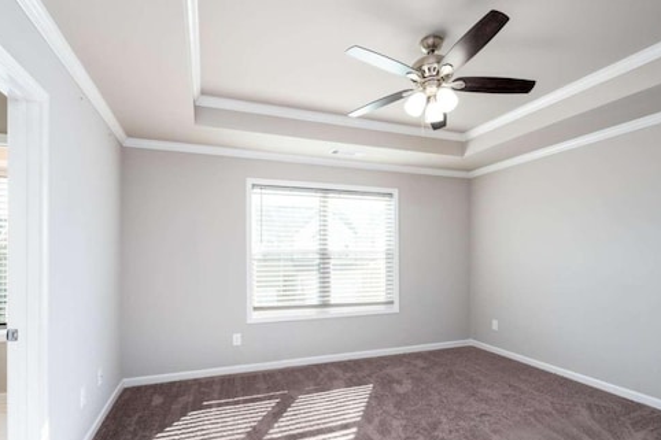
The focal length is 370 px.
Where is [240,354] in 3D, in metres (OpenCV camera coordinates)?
(-0.96, 1.45, 3.93)

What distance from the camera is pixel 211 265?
392 cm

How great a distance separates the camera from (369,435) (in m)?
2.55

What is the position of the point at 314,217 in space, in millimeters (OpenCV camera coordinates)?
(-178, -16, 4420)

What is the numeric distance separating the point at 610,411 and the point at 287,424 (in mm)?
2612

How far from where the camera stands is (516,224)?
4.40 metres

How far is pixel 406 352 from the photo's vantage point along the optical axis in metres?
4.60

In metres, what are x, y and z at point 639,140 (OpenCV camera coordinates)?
(2.68, -0.68, 3.20)

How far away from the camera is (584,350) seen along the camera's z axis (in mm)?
3511

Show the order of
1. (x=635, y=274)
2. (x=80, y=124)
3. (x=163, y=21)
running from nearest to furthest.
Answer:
(x=163, y=21)
(x=80, y=124)
(x=635, y=274)

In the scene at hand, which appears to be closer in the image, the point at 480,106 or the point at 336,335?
the point at 480,106

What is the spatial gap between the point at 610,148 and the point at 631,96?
0.87m

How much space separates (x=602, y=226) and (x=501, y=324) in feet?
5.54

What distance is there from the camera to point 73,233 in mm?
2307

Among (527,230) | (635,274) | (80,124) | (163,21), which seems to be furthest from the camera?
(527,230)

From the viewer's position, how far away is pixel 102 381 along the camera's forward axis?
2.86m

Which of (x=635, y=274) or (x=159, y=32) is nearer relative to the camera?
(x=159, y=32)

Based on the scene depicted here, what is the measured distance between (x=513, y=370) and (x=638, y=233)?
182cm

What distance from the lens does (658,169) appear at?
3055 mm

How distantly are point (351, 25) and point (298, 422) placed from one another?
2.80 meters

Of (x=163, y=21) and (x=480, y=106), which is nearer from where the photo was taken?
(x=163, y=21)

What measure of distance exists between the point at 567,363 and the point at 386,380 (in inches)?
74.4

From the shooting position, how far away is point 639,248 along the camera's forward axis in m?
3.14
